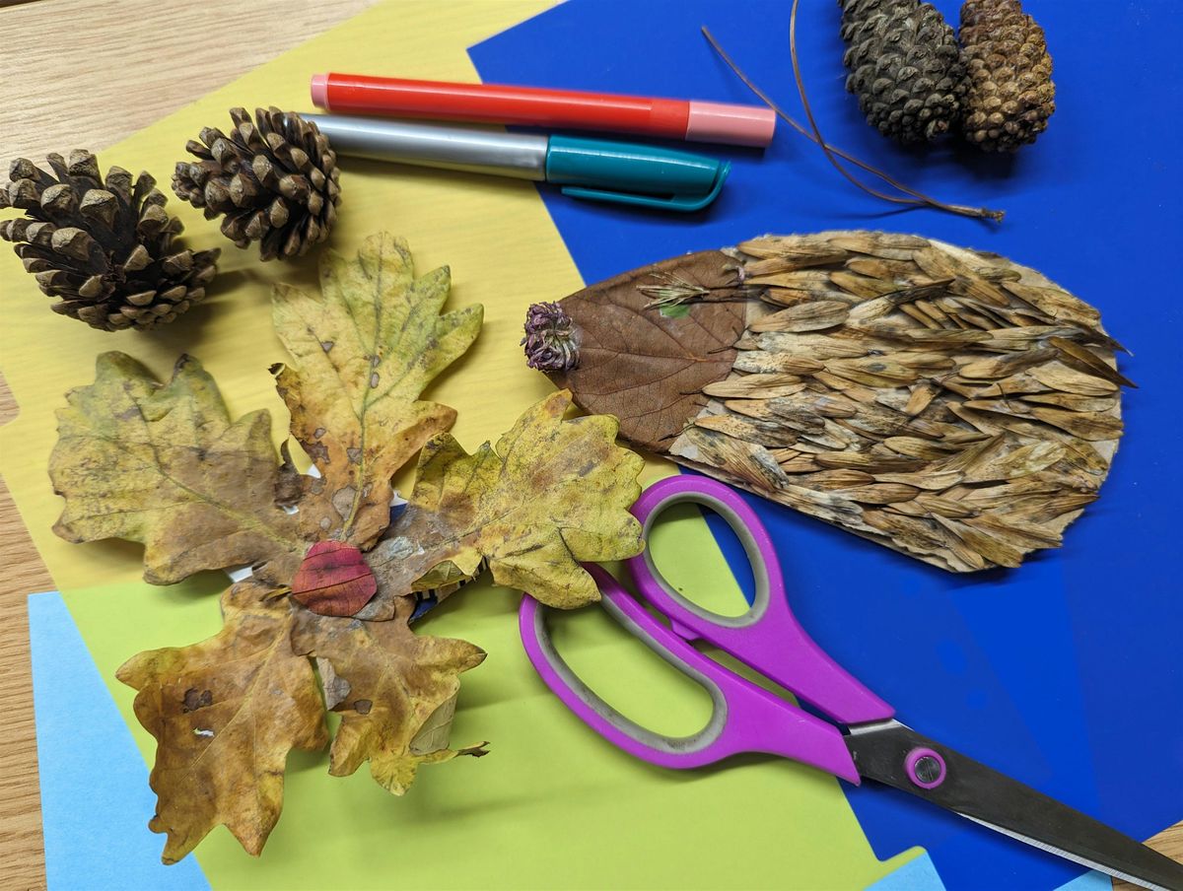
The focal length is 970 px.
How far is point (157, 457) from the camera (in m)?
0.296
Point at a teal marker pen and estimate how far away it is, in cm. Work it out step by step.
Pixel: (538, 160)
Edge pixels: (304, 117), (720, 184)
Span in the image = √((720 - 304)² + (184 - 117)²) = 421 px
True span ≈ 13.8 cm
Depth = focal length × true span / span in the image = 970 × 13.8 / 421 = 31.8 cm
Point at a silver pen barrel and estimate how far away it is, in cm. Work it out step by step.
Pixel: (436, 146)
Edge pixels: (301, 115), (544, 160)
Span in the image = √((544 - 301)² + (160 - 115)²) = 247 px
True span ≈ 8.2 cm
Depth = focal length × true span / span in the image = 970 × 8.2 / 247 = 32.2 cm
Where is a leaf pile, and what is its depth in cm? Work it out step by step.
Pixel: (329, 541)
Edge pixels: (149, 825), (480, 308)
Span in the image = √((480 - 149)² + (825 - 308)²) = 614 px
True span ≈ 18.3 cm
Depth = focal length × true span / span in the image = 970 × 18.3 / 614 = 28.9 cm
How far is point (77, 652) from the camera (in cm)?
30.9
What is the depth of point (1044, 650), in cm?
31.4
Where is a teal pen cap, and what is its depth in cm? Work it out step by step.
Pixel: (634, 174)
Edge pixels: (546, 163), (722, 186)
Span in the image = √((722 - 546)² + (186 - 163)²) = 177 px
True span ≈ 5.8 cm
Depth = focal length × true span / span in the image = 970 × 5.8 / 177 = 31.8 cm
